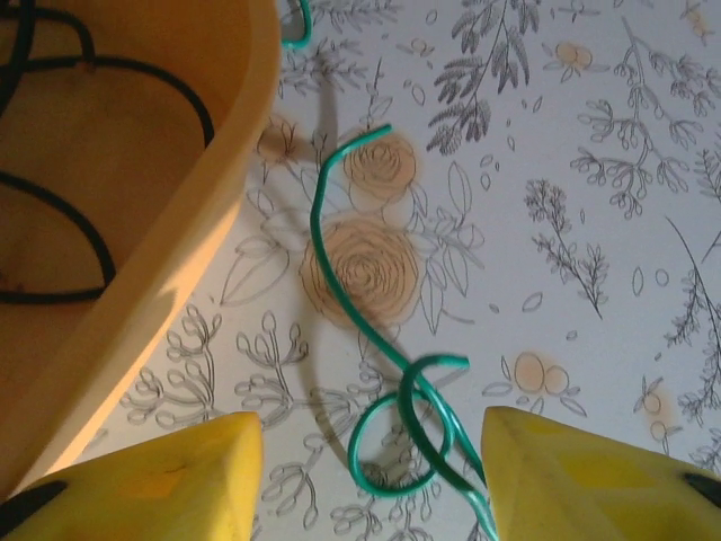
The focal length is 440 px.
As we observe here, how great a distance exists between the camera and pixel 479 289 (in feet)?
0.492

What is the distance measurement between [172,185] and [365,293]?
0.069m

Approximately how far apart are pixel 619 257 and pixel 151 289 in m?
0.160

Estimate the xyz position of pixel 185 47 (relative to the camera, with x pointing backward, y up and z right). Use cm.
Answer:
(-12.5, 6.4, -5.2)

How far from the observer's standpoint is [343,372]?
0.134 metres

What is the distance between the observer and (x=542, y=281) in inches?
6.11

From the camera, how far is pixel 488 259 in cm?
15.4

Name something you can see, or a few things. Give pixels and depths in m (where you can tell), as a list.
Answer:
- table [585,225]: 0.165 m
- green cable [314,241]
- orange bin [207,219]

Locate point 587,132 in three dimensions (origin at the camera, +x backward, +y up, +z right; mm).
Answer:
(-178, 57, 91)

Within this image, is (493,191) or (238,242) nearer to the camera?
(238,242)

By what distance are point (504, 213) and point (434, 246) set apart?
1.22 inches

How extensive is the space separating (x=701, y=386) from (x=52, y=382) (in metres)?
0.192

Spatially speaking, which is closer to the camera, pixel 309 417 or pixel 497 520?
pixel 497 520

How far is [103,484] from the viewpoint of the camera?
65 millimetres

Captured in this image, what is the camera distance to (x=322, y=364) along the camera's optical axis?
13.3 cm

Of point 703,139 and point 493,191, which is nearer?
point 493,191

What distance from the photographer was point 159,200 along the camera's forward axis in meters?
0.133

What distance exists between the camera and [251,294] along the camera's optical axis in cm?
13.5
